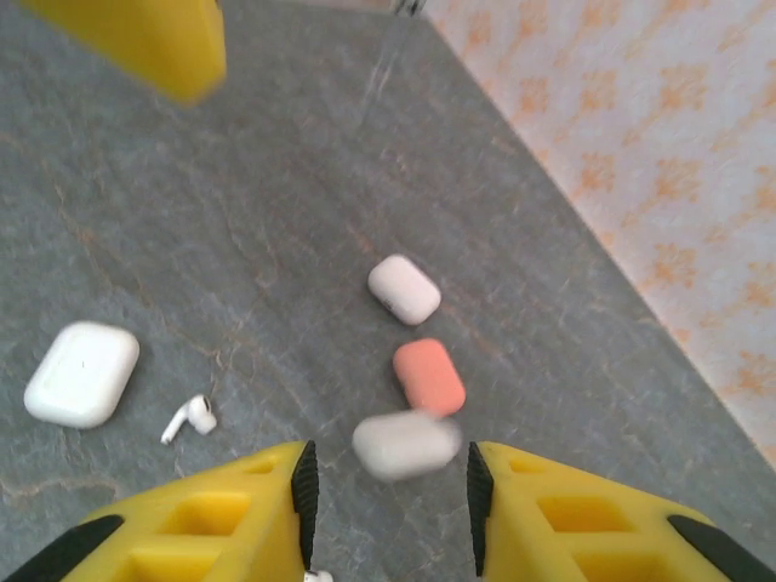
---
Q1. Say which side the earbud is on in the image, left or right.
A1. left

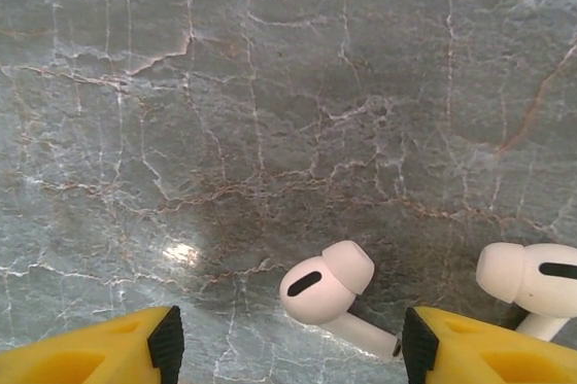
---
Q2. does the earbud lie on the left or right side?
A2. right

